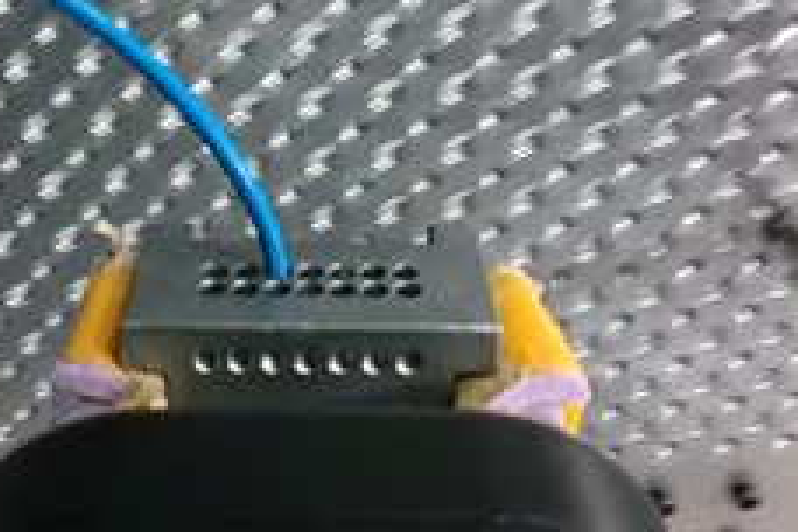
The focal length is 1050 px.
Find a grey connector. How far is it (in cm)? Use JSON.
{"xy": [306, 327], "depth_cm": 11.4}
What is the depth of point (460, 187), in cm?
31.4
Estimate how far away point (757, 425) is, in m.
0.365
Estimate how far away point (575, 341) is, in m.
0.346
